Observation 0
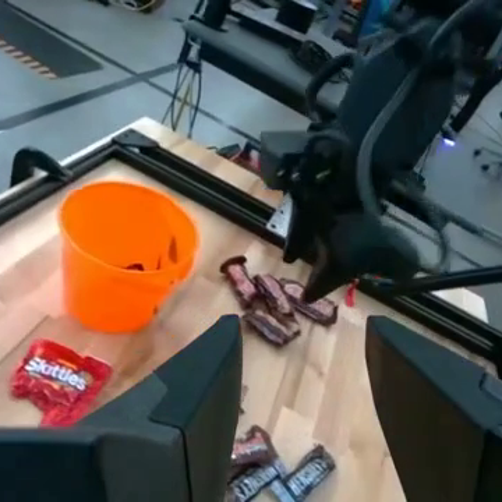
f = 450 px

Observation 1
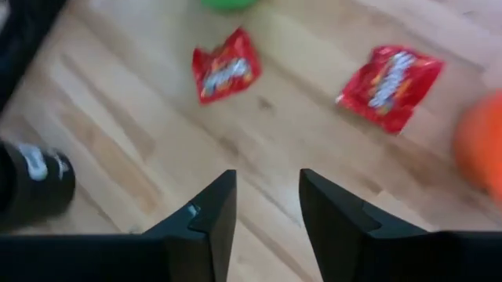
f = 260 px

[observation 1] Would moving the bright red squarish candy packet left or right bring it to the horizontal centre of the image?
left
